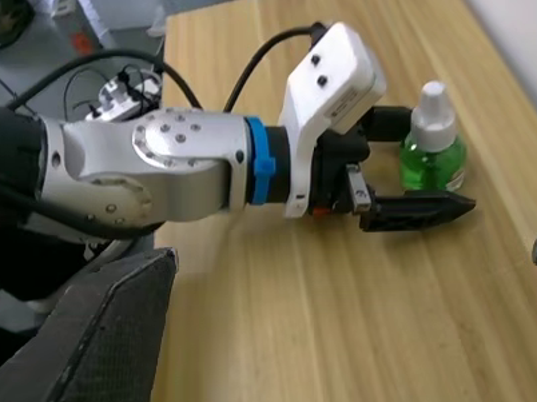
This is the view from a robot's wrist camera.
### What's the actual width across the white cap @ (434, 118)? (in meters) Reply in plain English.
0.026 m

### What is the longest measurement of the white cap @ (434, 118)? (in meters) Reply in plain English.
Maybe 0.042 m.

